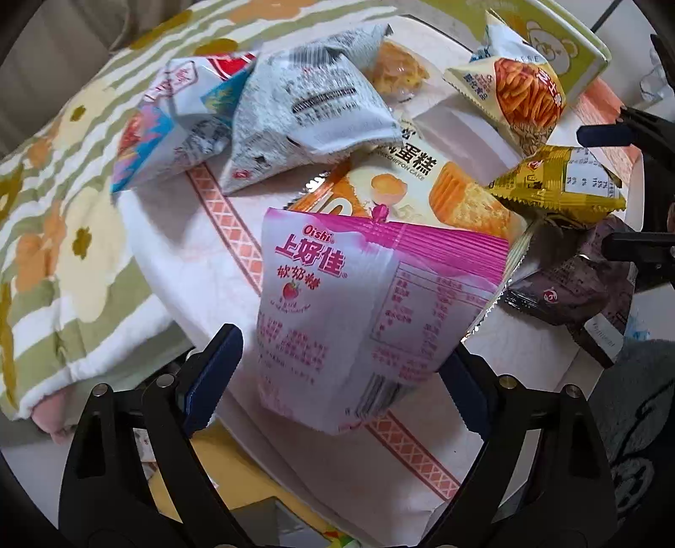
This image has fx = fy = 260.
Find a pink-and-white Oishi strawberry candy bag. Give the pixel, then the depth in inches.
<363, 303>, 3.6 in
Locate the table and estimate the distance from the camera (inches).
<203, 261>, 5.9 in
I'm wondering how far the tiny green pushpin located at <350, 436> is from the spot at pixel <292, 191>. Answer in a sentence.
This photo doesn't show any tiny green pushpin.
